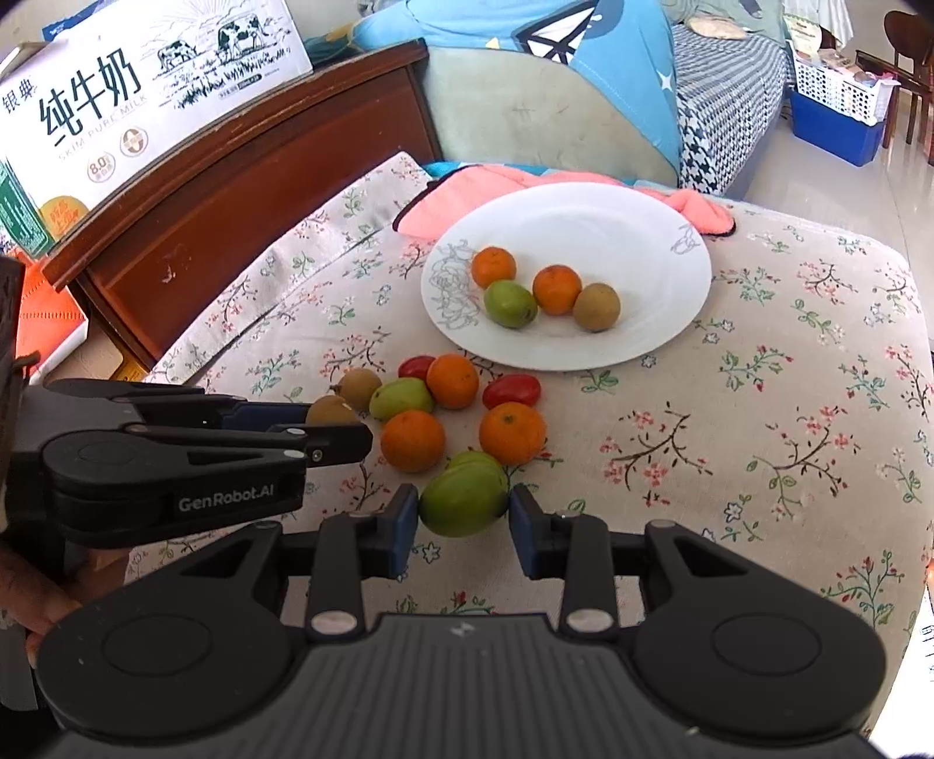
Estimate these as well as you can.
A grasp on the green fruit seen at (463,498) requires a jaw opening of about 0.03 m.
